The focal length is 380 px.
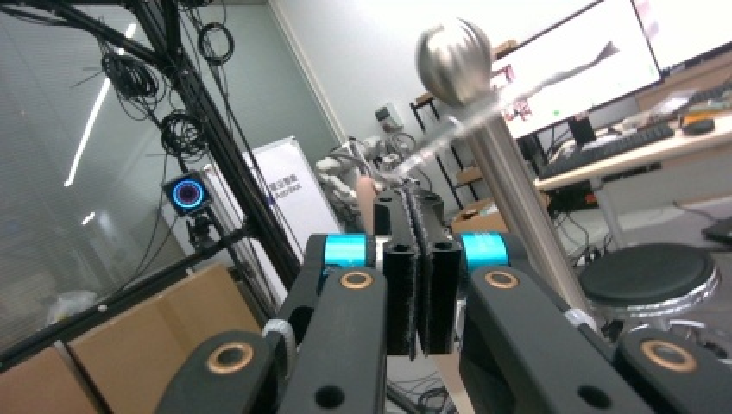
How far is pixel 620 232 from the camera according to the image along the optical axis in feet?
5.48

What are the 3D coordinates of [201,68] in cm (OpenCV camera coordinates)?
(-65.1, -54.3, 147.1)

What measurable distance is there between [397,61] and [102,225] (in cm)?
253.4

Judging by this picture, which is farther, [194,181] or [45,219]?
[45,219]

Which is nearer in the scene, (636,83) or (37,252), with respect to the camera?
(636,83)

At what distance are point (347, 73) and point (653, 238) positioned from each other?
2748 mm

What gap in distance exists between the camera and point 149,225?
99.87 inches

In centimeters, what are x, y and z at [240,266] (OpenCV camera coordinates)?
(-47.1, 22.8, 140.7)

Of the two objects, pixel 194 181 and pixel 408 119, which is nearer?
pixel 194 181

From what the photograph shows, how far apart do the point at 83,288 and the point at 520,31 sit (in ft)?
10.69

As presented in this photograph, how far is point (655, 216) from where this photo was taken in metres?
2.03

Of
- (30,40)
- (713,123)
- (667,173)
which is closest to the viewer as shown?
(713,123)

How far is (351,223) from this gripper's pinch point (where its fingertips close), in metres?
3.06

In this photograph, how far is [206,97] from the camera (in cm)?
141.7

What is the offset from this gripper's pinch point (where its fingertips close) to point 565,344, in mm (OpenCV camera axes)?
(20, 13, -59)

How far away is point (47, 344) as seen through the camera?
1.02 meters

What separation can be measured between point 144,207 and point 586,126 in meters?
2.64

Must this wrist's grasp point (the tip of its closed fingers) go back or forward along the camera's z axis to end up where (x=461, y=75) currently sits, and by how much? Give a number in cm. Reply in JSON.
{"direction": "forward", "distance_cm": 2.8}

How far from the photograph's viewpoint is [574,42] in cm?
138.6

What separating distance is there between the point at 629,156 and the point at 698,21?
1.689 feet

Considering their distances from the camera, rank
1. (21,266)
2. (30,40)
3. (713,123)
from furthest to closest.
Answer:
(30,40) → (21,266) → (713,123)

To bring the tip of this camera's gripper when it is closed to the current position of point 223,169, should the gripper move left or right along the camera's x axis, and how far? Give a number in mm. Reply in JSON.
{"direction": "left", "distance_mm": 570}

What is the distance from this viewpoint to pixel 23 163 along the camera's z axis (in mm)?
2155

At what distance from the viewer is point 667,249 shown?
1.02 meters

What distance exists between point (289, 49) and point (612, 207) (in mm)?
3299

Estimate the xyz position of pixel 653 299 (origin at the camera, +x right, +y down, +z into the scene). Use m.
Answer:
(0.682, 0.222, 0.884)

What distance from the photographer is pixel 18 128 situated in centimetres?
218.1
